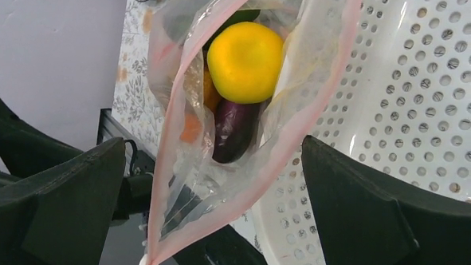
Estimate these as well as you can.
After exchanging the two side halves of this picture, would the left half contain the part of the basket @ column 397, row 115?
yes
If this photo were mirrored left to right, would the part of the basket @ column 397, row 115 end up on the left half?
yes
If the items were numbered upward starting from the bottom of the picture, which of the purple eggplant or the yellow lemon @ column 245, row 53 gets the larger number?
the yellow lemon
